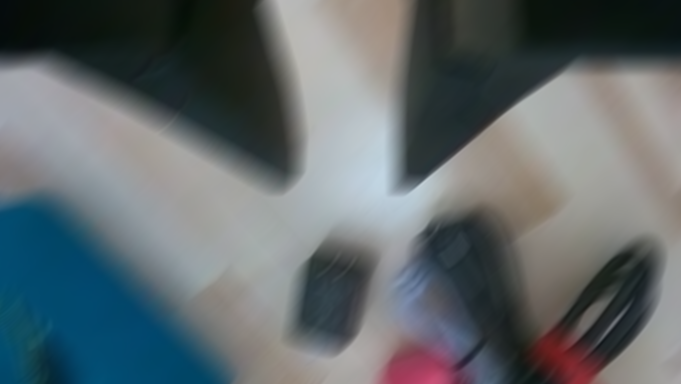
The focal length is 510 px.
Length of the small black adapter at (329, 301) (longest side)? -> 0.05 m
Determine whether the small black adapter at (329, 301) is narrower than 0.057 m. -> yes
